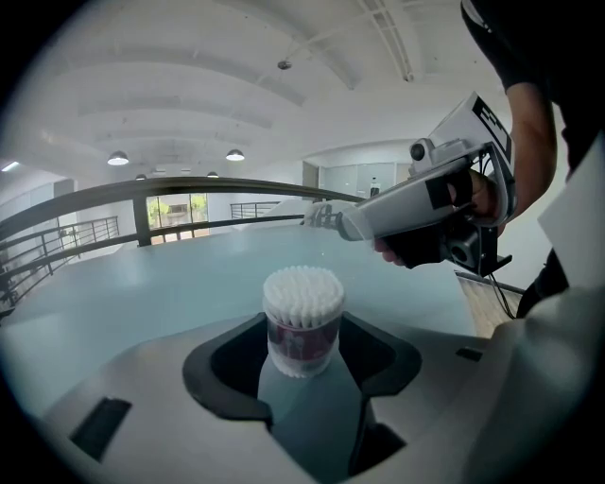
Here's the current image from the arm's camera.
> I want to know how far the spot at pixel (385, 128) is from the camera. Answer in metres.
2.02
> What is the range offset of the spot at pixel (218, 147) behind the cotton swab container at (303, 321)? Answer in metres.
4.04
